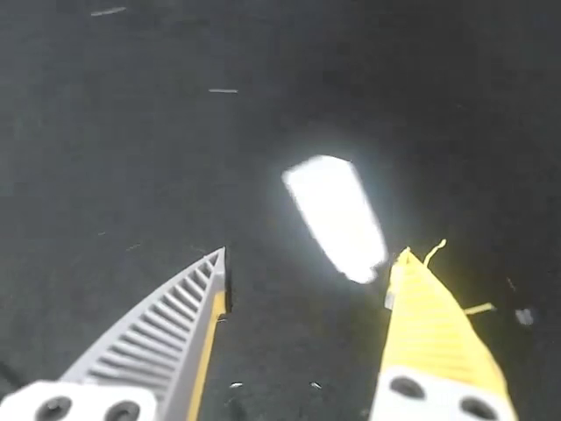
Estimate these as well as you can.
- d_depth(the spot at pixel [144, 276], the spot at pixel [458, 346]): 10.8 cm
- the spot at pixel [99, 203] vs the spot at pixel [216, 260] farther: The spot at pixel [99, 203]
- the spot at pixel [286, 375] depth value: 19.5 cm
- sensor-to-spot at pixel [28, 43] distance: 18.7 cm
- the spot at pixel [349, 139] depth from viewpoint: 18.6 cm
- est. distance the spot at pixel [216, 260] to the spot at pixel [144, 276]: 8.9 cm
